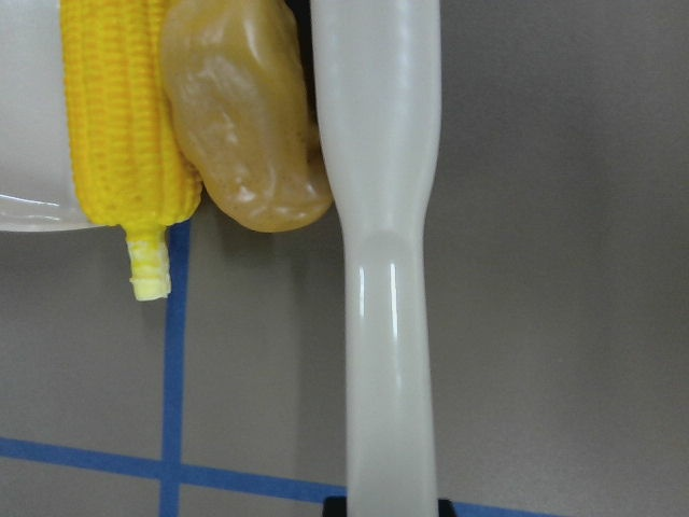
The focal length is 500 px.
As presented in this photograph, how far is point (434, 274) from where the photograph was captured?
8.75 inches

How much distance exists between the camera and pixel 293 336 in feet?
0.766

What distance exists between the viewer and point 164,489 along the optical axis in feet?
0.816

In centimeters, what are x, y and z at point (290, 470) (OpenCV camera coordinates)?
(-2.7, 10.3, 24.0)

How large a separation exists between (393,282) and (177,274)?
138 mm

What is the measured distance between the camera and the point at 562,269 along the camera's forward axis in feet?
0.704

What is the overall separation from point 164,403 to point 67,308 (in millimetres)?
68

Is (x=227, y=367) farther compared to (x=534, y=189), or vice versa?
(x=227, y=367)

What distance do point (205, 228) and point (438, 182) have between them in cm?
11.0

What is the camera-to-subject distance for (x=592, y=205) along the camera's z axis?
210 millimetres

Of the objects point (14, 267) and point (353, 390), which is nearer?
point (353, 390)

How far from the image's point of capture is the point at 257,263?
233mm

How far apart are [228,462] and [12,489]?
0.400 feet

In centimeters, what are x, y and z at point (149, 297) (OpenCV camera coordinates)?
(-8.3, 1.7, 20.9)

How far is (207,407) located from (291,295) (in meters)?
0.070

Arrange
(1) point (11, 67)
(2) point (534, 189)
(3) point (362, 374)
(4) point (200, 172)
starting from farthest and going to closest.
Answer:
(1) point (11, 67) → (2) point (534, 189) → (4) point (200, 172) → (3) point (362, 374)

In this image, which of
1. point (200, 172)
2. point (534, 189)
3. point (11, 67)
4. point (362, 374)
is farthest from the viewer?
point (11, 67)

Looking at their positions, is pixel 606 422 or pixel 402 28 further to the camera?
pixel 606 422

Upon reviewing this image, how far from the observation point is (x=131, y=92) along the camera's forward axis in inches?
7.49

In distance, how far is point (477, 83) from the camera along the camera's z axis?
0.211m

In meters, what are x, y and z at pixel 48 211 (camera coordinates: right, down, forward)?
(-0.140, -0.021, 0.235)

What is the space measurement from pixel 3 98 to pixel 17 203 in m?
0.051

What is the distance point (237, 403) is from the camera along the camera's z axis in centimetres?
24.0
